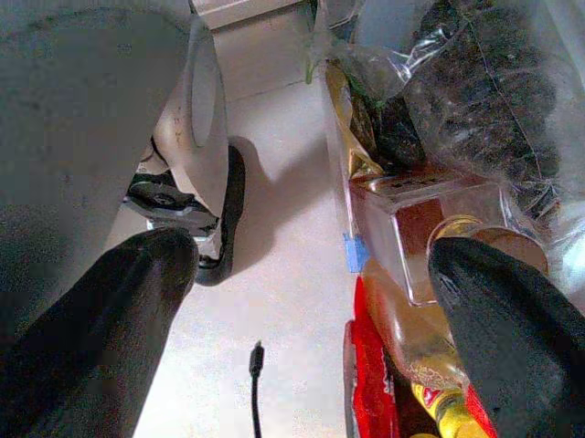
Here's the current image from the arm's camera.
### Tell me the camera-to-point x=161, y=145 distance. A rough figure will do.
8 in.

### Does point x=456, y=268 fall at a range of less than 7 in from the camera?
Yes.

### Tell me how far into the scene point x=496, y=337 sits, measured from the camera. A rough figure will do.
3 in.

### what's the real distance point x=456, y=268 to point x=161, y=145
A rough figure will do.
7 in.

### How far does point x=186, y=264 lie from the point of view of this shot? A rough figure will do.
4 in.

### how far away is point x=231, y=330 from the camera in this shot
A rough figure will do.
23 in.

